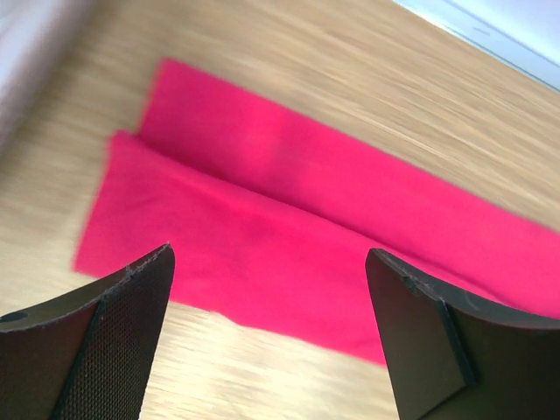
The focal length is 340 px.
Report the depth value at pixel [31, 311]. 8.0 centimeters
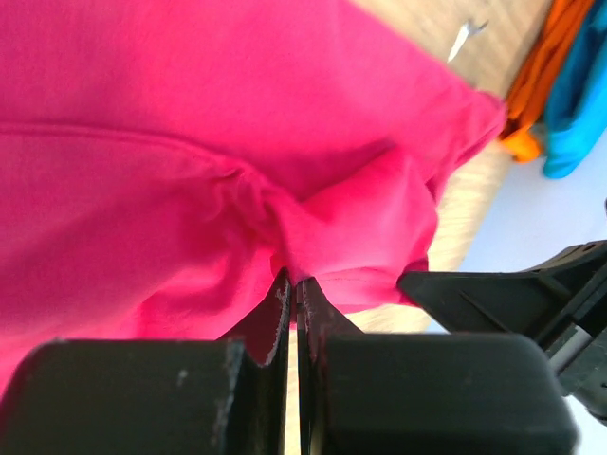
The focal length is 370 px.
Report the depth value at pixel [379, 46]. 18.4 centimeters
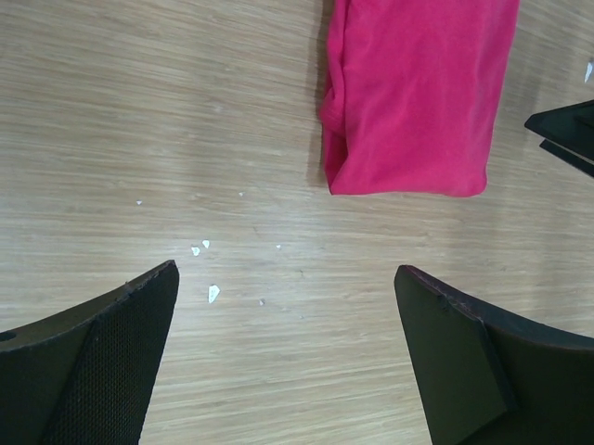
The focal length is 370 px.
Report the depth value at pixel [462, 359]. 9.2 centimeters
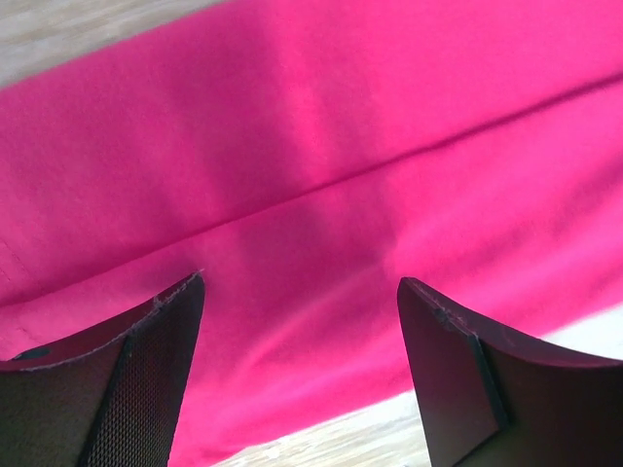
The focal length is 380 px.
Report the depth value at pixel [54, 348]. 7.7 centimeters
